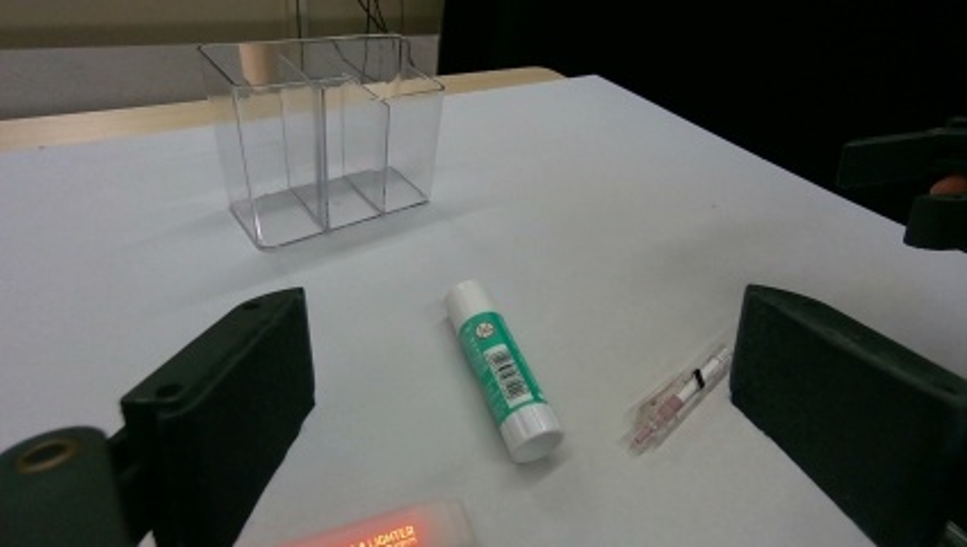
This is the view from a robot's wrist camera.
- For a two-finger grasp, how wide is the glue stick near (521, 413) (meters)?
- Around 0.022 m.
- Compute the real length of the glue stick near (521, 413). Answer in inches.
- Around 3.9 in.
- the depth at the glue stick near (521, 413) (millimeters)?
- Around 211 mm.
